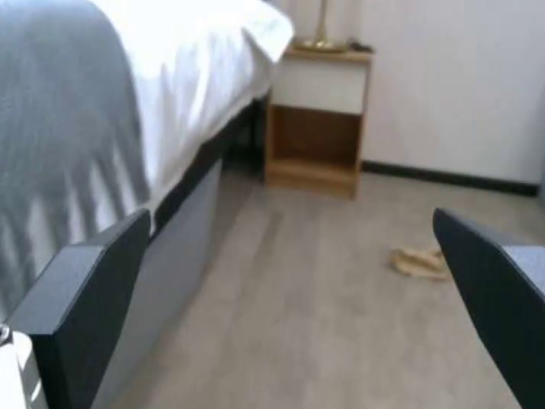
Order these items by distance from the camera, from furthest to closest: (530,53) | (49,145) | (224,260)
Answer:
(530,53)
(224,260)
(49,145)

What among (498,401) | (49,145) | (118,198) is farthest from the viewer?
(498,401)

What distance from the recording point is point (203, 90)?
818 mm

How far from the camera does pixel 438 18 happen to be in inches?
64.72

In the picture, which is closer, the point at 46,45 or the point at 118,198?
the point at 46,45

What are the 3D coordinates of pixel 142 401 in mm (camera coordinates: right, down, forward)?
(-257, 292, 719)

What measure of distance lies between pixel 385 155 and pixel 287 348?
3.871 feet

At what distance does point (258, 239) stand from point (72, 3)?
2.861 ft

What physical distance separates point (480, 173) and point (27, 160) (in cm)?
187.0

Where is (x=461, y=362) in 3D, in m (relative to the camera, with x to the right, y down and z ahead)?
(0.440, 0.277, 0.877)

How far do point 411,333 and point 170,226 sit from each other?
0.629m

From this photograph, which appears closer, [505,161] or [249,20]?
[249,20]

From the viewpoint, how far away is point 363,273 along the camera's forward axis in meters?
1.152

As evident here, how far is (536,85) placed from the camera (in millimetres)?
1636

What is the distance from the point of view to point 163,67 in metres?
0.636

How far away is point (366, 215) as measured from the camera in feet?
4.844

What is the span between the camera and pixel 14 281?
1.107 ft

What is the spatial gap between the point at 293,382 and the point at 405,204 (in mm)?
999

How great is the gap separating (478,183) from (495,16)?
0.550 metres

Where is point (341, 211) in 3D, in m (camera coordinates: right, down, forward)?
(0.269, 0.022, 1.488)

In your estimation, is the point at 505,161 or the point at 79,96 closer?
the point at 79,96

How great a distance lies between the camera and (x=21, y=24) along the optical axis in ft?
1.222

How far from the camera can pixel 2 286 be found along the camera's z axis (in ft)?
1.069
